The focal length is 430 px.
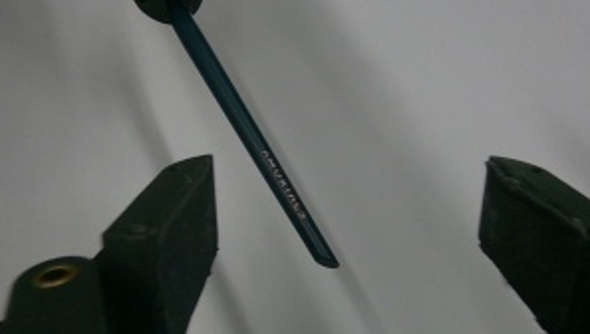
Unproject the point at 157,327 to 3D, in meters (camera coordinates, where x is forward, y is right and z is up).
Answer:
(0.071, -0.022, -0.026)

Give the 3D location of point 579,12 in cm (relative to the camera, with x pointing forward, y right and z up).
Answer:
(25.2, 17.3, 9.4)

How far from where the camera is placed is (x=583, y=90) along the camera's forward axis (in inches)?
8.72

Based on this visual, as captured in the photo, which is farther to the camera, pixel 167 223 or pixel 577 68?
pixel 577 68

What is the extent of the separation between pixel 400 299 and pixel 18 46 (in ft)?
0.69

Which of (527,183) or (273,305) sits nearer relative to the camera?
(527,183)

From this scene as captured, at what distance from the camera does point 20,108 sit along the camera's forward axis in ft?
0.64

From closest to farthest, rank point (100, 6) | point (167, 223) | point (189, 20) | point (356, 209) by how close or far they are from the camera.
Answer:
1. point (167, 223)
2. point (189, 20)
3. point (356, 209)
4. point (100, 6)

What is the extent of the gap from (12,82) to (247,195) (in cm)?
12.2

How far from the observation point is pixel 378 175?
0.19 m

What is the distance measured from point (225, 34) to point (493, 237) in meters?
0.17

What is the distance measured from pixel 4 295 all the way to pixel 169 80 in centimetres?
10.9

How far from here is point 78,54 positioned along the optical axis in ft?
0.69

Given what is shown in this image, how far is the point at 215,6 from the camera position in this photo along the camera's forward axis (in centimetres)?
23.4

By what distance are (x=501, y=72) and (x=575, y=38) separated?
60mm

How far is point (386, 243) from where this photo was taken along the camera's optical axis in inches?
6.86

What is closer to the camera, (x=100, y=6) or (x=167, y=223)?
(x=167, y=223)

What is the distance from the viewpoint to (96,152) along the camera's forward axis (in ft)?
0.61

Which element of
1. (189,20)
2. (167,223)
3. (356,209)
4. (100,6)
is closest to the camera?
(167,223)

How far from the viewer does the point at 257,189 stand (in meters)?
0.18

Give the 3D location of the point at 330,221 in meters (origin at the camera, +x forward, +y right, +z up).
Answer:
(0.178, 0.015, -0.022)

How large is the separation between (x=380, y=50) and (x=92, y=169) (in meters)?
0.15

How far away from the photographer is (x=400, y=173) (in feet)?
0.62
